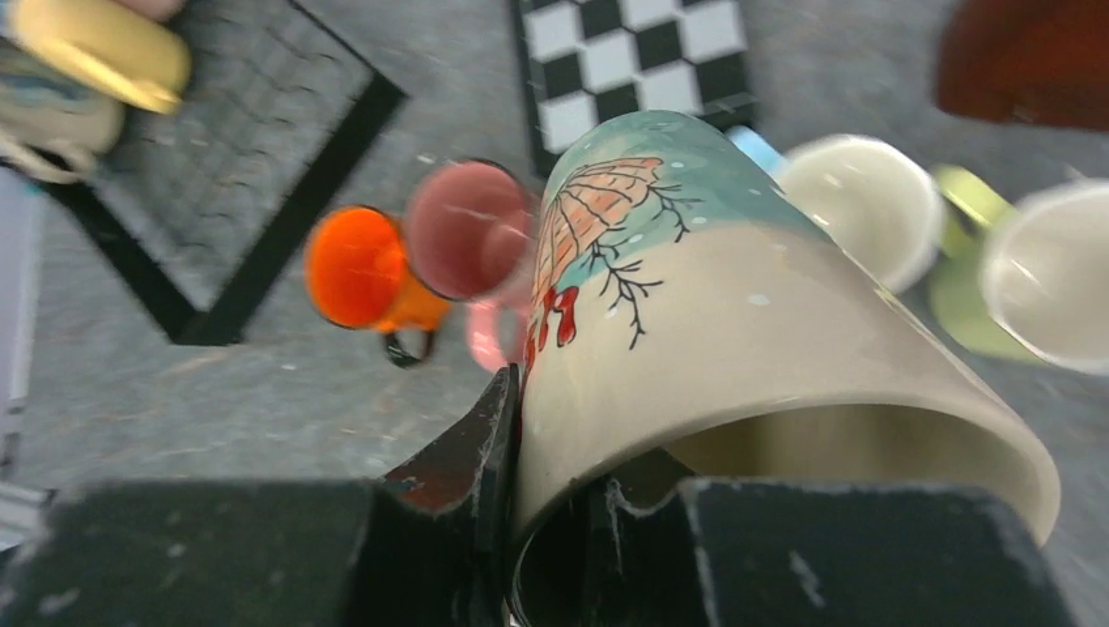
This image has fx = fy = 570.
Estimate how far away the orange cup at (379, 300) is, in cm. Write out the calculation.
True size ~ 12.5 cm
Endpoints: (325, 217), (419, 362)
Apparent size = sqrt((419 - 325)**2 + (362 - 217)**2) = 173 px
Distance from the camera = focal length * true size / apparent size = 570 * 12.5 / 173 = 41.2 cm
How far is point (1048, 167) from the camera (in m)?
0.346
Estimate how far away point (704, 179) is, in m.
0.126
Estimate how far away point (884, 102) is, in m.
0.376
